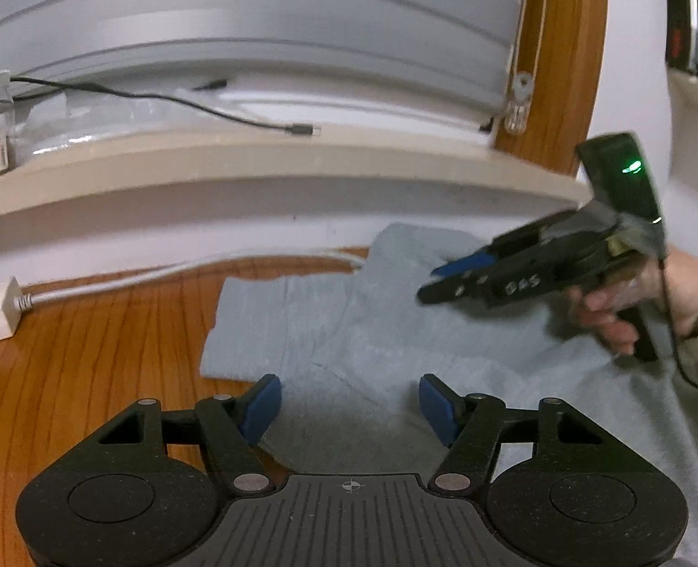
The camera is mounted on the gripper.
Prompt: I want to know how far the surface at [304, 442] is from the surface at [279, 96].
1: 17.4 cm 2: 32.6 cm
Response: 2

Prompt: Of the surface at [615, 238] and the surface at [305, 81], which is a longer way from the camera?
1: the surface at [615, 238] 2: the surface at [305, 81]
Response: 2

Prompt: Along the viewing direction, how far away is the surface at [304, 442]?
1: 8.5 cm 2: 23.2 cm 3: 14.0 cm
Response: 3

